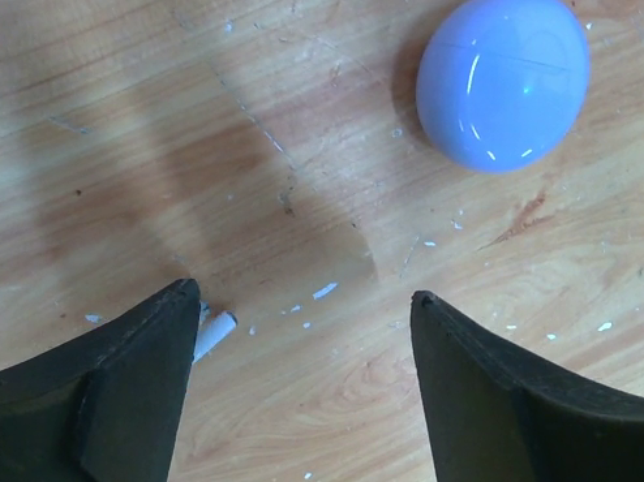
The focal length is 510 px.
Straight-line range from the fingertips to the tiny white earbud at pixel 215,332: 31 mm.
